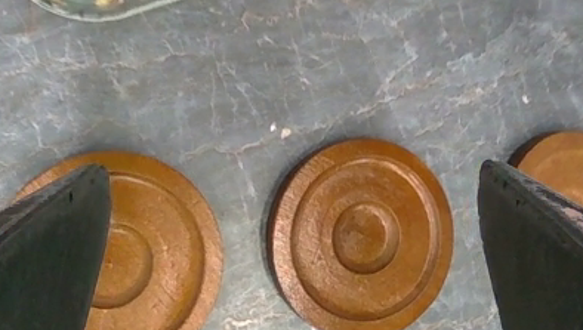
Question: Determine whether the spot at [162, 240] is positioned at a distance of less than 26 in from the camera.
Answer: Yep

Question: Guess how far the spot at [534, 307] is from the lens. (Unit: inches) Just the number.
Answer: 4.6

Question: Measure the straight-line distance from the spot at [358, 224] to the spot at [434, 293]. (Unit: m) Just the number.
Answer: 0.060

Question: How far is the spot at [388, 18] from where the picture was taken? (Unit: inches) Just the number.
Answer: 14.6

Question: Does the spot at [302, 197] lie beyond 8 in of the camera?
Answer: Yep

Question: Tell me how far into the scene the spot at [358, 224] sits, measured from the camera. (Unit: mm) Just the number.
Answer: 358

